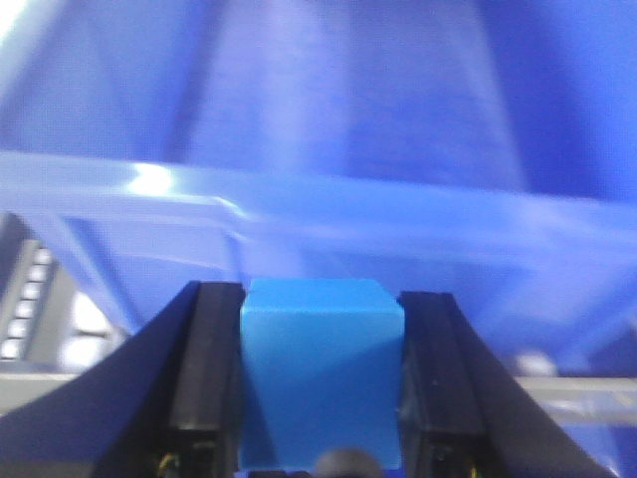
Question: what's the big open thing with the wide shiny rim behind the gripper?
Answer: a plastic bin

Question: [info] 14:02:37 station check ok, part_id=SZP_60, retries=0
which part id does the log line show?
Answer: SZP_60

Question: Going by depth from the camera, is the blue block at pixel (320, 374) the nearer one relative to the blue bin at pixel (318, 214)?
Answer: yes

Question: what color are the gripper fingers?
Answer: black

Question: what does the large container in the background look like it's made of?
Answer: plastic

